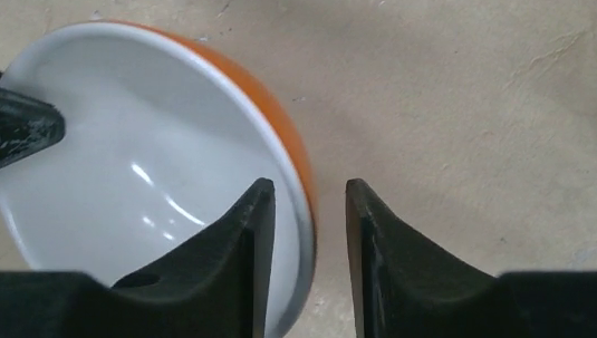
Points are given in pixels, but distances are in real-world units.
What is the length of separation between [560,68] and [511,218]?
0.239ft

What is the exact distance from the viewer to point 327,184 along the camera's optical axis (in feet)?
0.765

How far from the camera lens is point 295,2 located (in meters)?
0.224

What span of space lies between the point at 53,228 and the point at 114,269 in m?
0.026

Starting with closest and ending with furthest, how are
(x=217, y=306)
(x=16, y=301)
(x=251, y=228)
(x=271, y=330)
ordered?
(x=16, y=301)
(x=217, y=306)
(x=251, y=228)
(x=271, y=330)

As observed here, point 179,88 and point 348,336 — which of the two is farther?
point 348,336

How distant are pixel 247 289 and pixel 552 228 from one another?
0.608 ft

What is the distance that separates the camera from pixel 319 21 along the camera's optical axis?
0.224m

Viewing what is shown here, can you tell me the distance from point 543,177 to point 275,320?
149 millimetres

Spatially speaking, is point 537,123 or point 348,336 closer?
point 537,123

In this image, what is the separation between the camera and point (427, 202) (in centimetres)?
22.9

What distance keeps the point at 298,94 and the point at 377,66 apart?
4.0 cm

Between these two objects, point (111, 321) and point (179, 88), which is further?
point (179, 88)

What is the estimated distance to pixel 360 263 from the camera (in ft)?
0.337

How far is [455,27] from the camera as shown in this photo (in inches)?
8.57

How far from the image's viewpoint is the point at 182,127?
6.81 inches

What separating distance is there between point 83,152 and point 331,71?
11.3cm

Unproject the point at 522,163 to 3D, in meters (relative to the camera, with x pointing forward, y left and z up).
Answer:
(0.222, -0.105, 0.003)

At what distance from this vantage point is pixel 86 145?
0.574 feet

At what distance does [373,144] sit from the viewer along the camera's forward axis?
229 millimetres

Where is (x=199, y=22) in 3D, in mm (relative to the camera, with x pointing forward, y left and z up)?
(231, 48, 70)

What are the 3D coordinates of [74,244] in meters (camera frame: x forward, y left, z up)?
(0.179, 0.081, -0.027)

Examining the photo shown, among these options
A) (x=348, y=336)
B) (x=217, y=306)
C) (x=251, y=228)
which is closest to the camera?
(x=217, y=306)
